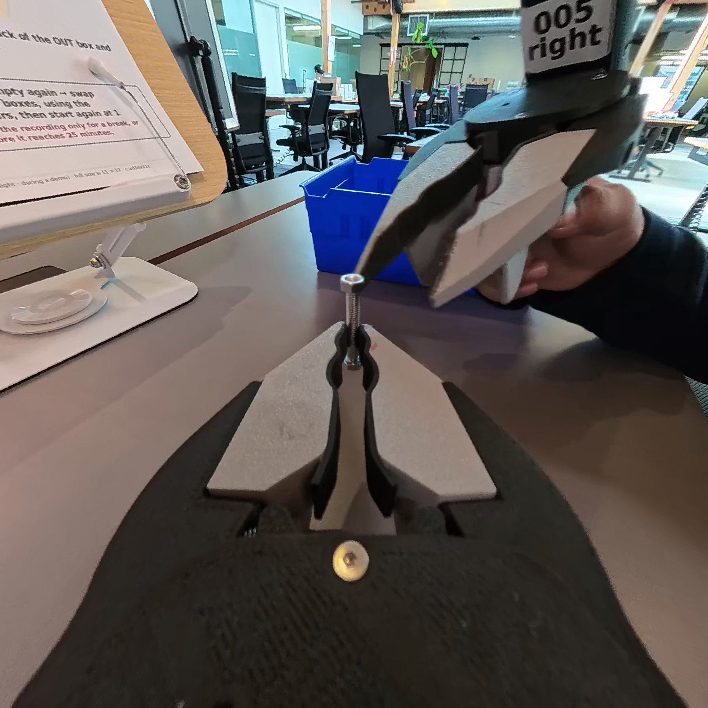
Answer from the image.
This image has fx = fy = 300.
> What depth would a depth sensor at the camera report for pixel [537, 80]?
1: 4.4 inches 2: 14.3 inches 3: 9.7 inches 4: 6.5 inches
4
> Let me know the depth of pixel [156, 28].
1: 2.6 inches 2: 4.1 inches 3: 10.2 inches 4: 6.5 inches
3
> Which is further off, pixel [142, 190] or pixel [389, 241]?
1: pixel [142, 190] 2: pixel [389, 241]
1
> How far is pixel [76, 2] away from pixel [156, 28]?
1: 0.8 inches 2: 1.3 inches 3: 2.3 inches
3
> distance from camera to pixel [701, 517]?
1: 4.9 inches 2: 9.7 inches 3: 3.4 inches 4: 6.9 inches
4
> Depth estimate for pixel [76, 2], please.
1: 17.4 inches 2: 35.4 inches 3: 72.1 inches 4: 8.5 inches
4
